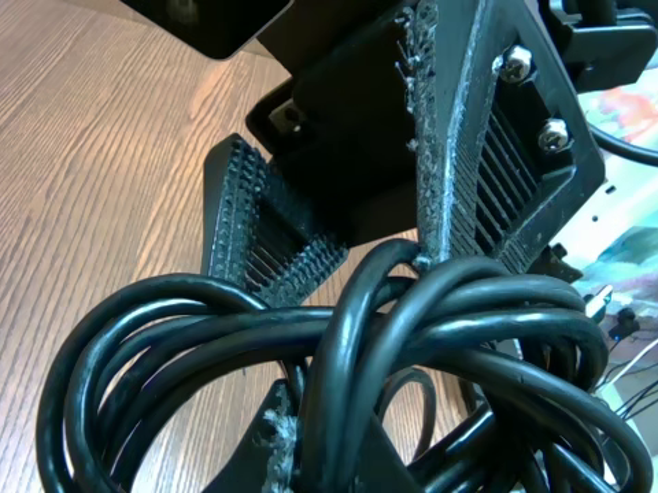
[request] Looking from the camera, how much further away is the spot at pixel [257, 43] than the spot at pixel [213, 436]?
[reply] ~17.9 inches
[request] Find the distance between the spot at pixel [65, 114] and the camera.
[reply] ~23.3 inches
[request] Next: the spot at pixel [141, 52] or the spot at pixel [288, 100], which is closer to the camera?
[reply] the spot at pixel [288, 100]
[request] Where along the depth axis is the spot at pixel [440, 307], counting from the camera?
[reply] ~2.9 inches
